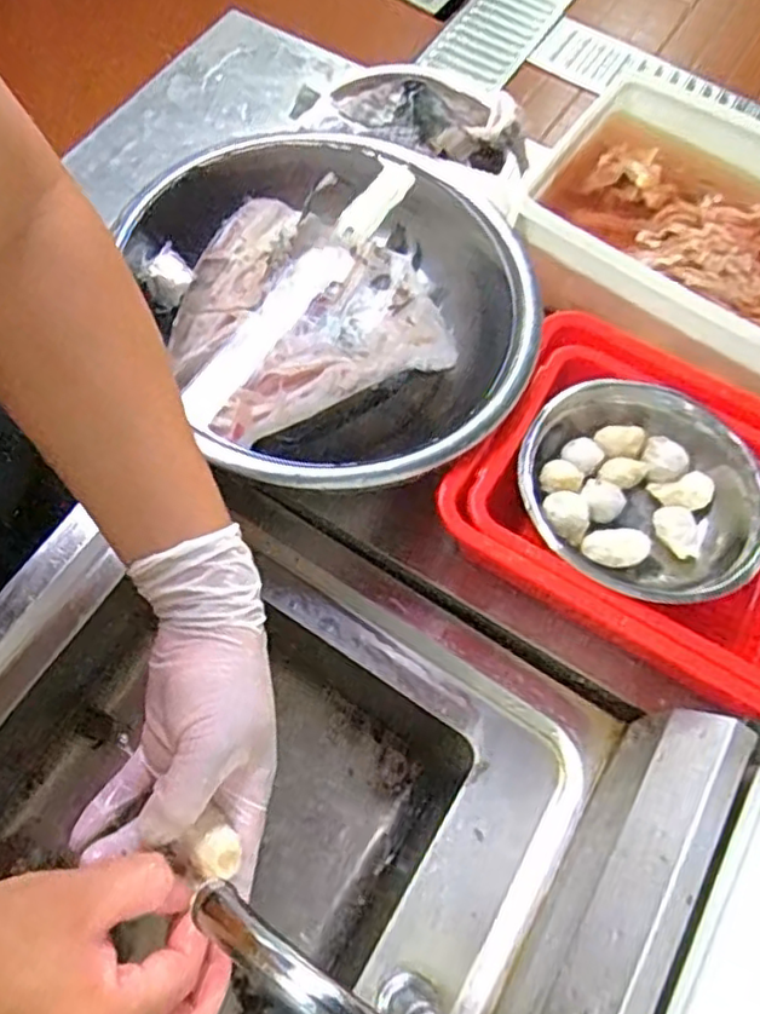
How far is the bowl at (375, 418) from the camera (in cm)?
64.5
